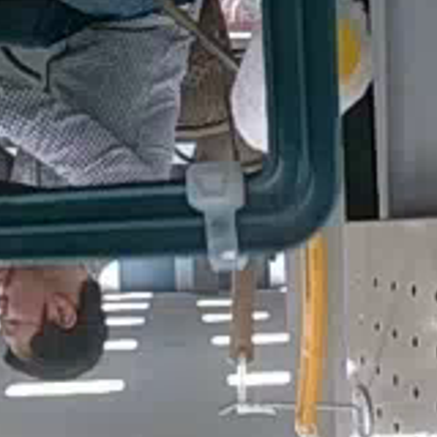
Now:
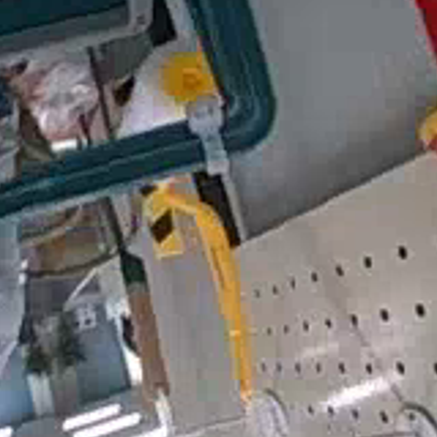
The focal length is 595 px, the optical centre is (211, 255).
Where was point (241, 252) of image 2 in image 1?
[370, 230]
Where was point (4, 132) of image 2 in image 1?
[181, 20]
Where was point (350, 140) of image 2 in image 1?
out of view
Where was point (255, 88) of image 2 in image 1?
[310, 152]
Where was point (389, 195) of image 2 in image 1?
out of view
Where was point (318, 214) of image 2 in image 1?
out of view
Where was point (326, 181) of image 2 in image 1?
out of view
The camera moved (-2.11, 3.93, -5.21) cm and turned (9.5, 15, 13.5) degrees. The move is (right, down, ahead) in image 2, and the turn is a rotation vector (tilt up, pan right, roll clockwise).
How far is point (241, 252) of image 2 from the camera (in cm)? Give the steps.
Match in image 1: (370, 230)
Lens distortion: small
With the camera's turn undone = (370, 230) rotated by (-9.5, -15, -13.5) degrees = (214, 310)
Shift in y = 310 - 252 = 58 px
Pixels from centre = 310 - 255 = 55 px
Depth = (focal length * move down - pixels from centre * move ahead) / shift = (595 * 3.93 - 55 * (-5.21)) / 58 = (2338.35 - (-286.55)) / 58 = 2624.9 / 58 = 45.3 cm
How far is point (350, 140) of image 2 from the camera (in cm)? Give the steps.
Match in image 1: out of view, so can't triangulate
Estimated depth ~ 35.3 cm
